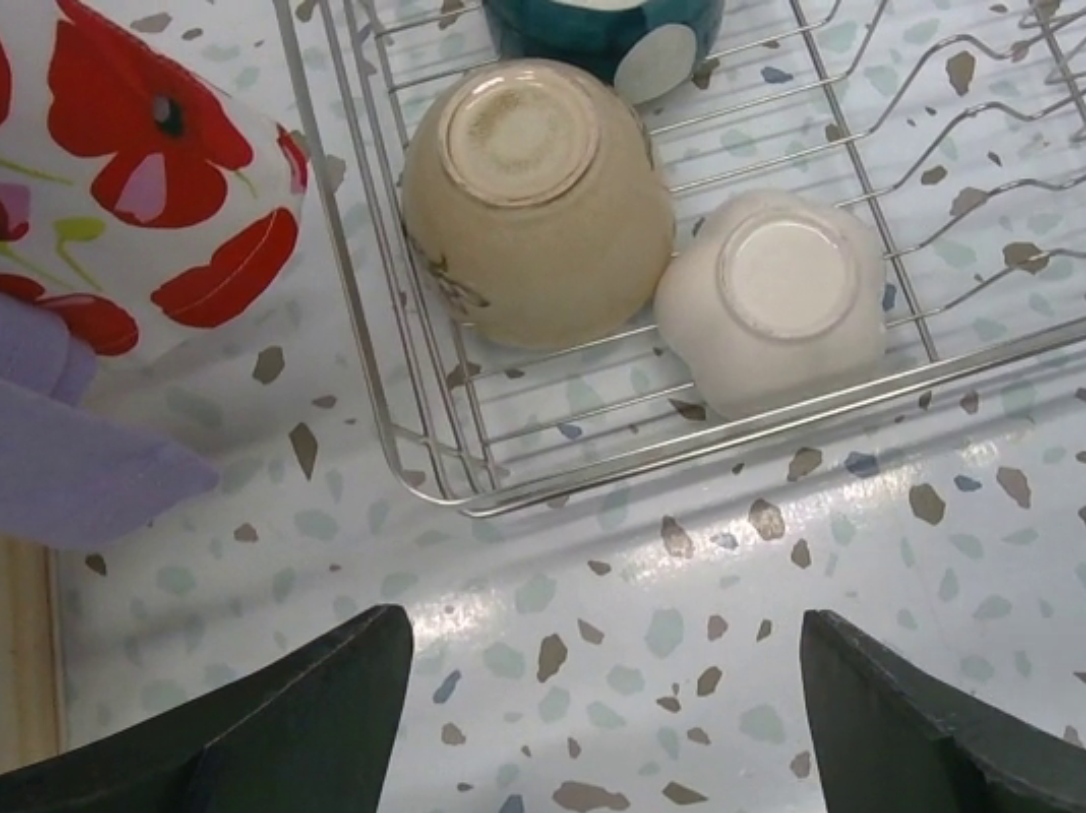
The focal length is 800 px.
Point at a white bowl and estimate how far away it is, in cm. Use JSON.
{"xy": [767, 303], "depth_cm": 29.8}
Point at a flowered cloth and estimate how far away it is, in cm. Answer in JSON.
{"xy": [143, 194], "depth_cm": 20.7}
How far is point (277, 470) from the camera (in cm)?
35.8
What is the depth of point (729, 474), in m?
0.354
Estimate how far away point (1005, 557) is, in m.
0.345
